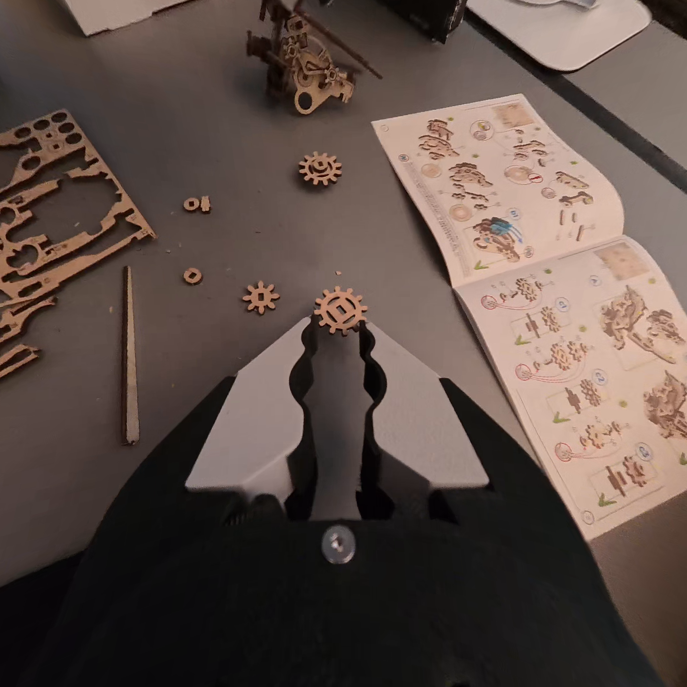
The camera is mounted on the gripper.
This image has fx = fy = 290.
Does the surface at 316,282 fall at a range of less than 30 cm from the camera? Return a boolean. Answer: True
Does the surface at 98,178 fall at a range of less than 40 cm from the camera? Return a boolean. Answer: True
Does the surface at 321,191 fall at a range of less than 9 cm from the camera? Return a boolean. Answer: False
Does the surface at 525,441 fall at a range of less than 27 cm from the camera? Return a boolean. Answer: True
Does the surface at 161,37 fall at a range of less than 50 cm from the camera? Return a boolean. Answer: True
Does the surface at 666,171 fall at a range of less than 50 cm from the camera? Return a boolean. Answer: True
